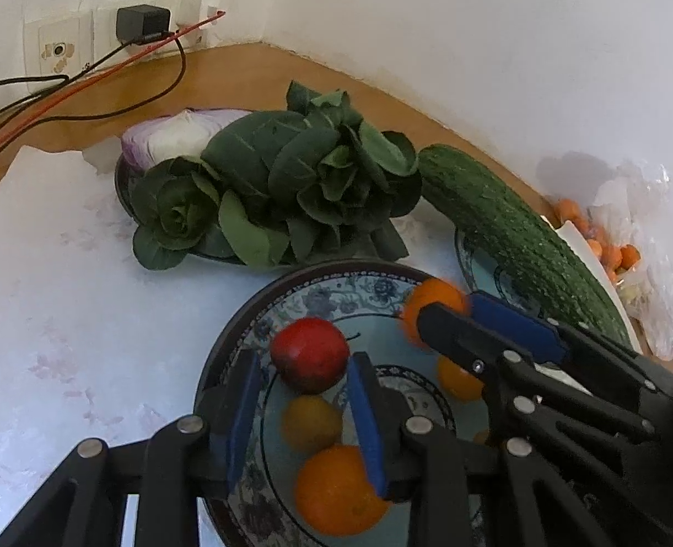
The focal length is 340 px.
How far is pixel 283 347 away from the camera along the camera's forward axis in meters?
0.122

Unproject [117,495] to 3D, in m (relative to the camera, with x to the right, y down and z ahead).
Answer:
(-0.053, 0.056, 0.057)

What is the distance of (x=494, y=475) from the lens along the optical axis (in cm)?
6.6

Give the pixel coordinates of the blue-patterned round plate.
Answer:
[227, 339]

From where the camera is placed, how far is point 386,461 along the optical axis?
7.0cm

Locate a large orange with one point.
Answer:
(336, 489)

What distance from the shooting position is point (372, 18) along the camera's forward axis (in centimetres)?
40.4

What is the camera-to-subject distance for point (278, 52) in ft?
1.576

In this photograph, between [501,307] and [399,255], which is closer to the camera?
[501,307]

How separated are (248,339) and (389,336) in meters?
0.074

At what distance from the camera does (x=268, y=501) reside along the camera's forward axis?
103mm

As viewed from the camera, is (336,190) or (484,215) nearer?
(336,190)

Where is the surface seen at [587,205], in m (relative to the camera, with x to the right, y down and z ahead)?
(0.377, -0.098, 0.392)

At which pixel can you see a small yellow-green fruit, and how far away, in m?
[311,422], 0.113 m

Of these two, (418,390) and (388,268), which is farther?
(388,268)

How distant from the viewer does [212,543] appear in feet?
0.293

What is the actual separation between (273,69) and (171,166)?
0.359 metres

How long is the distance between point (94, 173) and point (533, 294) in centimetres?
32.0

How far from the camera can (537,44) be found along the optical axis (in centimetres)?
31.3

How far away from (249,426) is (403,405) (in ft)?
0.147

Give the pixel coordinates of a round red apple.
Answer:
(311, 354)
